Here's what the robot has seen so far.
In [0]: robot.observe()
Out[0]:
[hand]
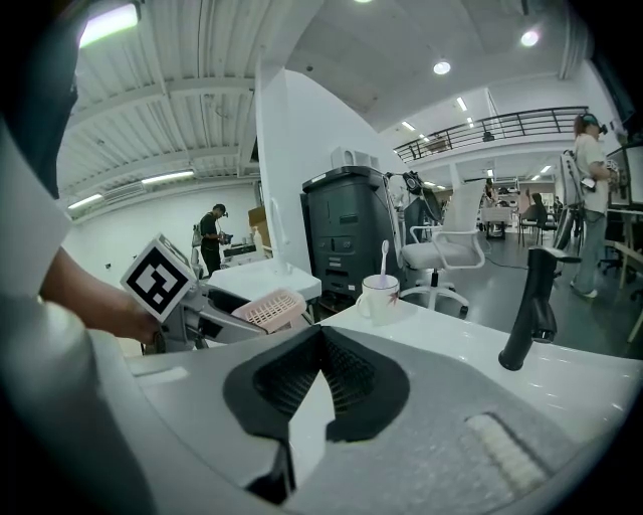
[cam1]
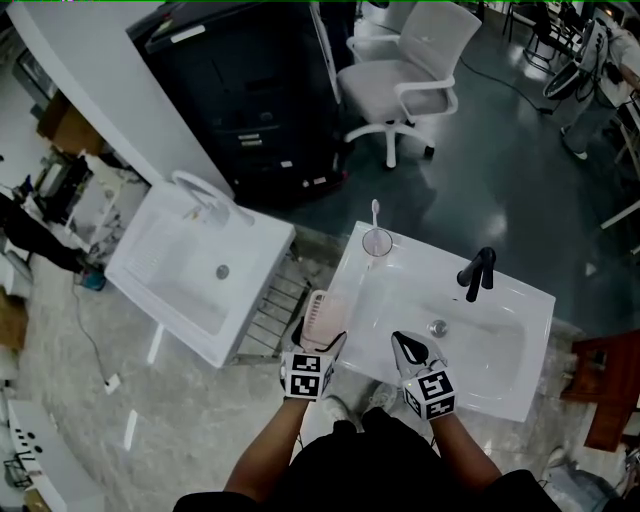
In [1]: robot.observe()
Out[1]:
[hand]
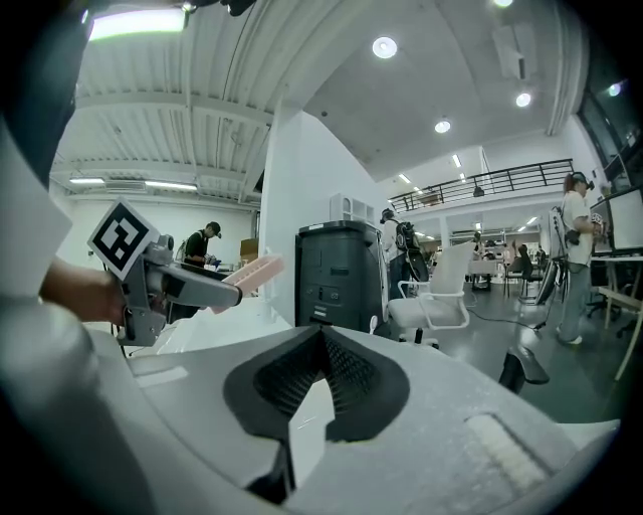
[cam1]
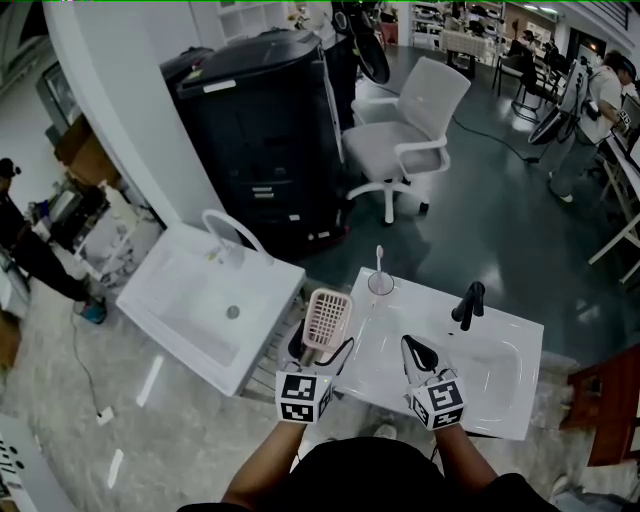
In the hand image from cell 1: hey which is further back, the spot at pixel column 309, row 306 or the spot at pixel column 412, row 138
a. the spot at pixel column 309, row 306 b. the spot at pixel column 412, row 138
b
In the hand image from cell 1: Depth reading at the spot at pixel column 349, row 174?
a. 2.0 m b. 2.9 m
b
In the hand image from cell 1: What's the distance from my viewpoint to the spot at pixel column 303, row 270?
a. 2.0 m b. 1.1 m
b
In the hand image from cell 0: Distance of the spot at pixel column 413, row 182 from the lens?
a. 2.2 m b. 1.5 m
b
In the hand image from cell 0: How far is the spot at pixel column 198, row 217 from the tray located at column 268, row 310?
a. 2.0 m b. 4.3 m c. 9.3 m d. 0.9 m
b
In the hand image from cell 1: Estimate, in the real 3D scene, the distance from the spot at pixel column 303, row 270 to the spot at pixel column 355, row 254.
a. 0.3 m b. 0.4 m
b
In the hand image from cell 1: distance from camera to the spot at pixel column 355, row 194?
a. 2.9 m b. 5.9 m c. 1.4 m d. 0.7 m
a
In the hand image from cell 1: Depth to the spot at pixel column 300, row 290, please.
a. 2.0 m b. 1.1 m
b
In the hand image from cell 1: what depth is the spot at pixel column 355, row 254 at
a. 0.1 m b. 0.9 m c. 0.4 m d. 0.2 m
b
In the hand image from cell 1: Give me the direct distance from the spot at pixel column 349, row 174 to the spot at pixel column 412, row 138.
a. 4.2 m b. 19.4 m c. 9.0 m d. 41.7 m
a
